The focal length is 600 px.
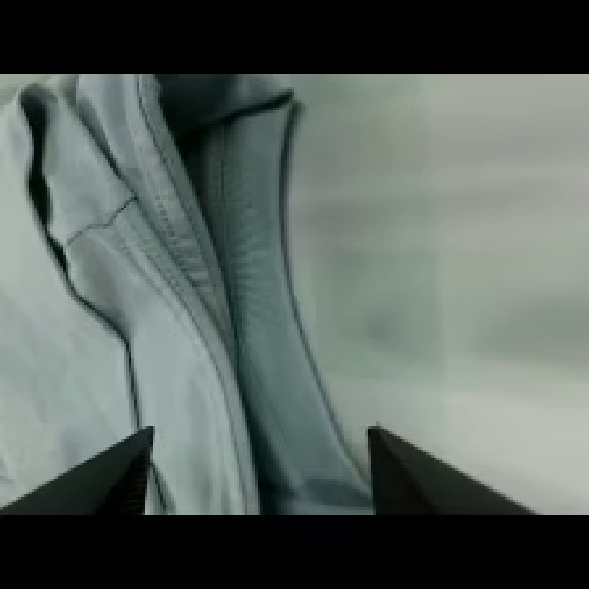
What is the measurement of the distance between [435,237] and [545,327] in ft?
0.126

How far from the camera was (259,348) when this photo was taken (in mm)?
229

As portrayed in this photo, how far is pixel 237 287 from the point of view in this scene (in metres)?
0.226

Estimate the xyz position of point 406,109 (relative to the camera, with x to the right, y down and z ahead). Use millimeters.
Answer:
(42, -61, 168)

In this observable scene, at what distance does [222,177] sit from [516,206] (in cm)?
10.1

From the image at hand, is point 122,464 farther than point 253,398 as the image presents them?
No

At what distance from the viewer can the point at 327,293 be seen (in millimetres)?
201

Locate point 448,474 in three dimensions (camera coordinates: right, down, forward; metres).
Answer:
(0.050, 0.038, 0.155)

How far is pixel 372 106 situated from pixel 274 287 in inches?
2.76

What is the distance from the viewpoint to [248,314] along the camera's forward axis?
0.227 metres

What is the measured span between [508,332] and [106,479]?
11.5 centimetres

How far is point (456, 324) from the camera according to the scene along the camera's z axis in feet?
0.582

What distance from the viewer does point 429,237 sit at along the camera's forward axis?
175 millimetres

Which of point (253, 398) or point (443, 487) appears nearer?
point (443, 487)

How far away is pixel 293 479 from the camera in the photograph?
0.238m

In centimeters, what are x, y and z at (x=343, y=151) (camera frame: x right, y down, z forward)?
(2.6, -5.3, 18.2)

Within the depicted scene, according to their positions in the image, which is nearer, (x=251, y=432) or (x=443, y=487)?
(x=443, y=487)

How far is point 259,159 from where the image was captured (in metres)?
0.203

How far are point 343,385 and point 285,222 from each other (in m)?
0.059

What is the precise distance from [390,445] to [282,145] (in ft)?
0.330

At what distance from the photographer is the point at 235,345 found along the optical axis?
232 mm
